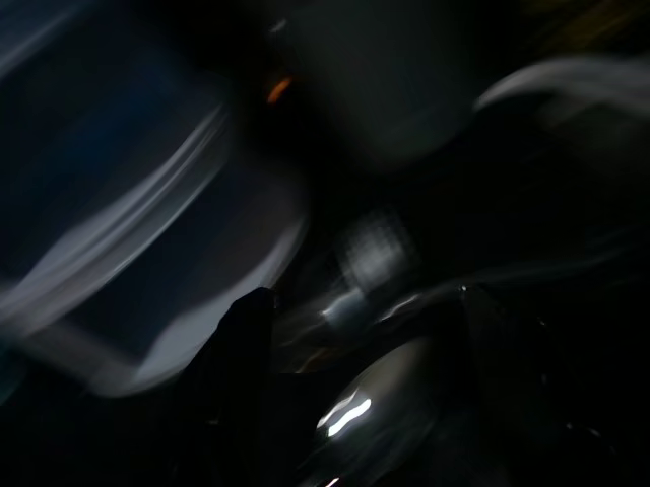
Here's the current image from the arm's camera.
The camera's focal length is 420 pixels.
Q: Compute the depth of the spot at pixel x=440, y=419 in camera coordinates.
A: 173 millimetres
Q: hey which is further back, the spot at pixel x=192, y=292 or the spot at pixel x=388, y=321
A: The spot at pixel x=192, y=292
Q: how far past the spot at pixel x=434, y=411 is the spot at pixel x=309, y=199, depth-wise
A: 164 millimetres
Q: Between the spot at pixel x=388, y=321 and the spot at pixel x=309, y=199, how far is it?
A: 150 millimetres
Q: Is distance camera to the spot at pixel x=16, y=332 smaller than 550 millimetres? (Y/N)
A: Y
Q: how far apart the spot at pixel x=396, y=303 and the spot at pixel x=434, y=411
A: 63 millimetres
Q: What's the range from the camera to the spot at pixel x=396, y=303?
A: 225 millimetres
